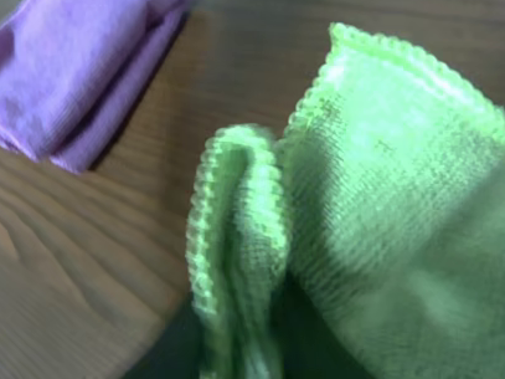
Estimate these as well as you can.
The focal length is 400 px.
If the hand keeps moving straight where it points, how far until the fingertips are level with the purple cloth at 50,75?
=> About 17.9cm, forward only.
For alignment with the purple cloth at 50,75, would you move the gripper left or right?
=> Left, as far as I can tell.
